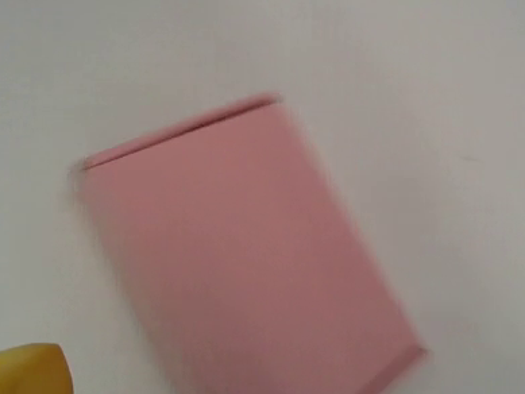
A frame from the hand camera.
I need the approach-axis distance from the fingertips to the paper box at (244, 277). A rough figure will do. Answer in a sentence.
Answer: Projected onto the approach axis, the distance from the fingertips to the paper box at (244, 277) comes to 14 cm.
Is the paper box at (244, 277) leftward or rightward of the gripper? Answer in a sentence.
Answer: Relative to the end effector, the paper box at (244, 277) falls on the left.
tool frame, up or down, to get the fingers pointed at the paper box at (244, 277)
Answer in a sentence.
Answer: In gripper coordinates, pointing straight at the paper box at (244, 277) requires the gripper to move down.
